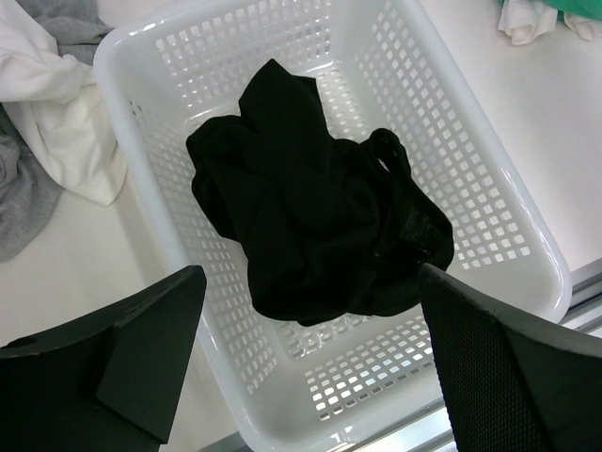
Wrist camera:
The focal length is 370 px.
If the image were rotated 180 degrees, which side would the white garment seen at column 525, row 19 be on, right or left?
left
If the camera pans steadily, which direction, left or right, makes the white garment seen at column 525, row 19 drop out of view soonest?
left
